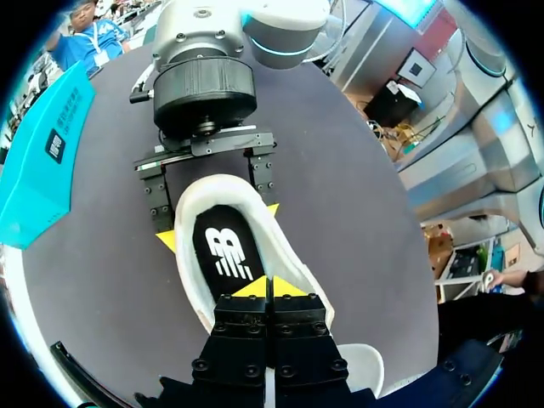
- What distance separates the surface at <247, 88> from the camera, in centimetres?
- The depth is 8.6 cm.
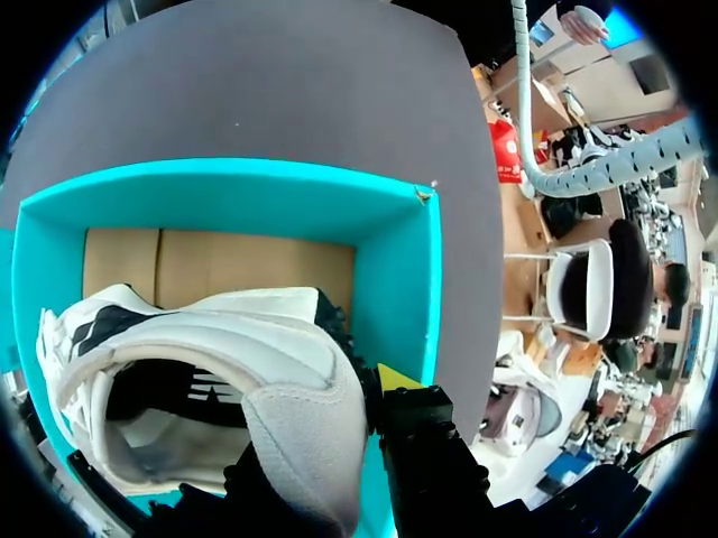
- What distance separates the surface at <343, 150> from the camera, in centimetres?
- The depth is 24.6 cm.
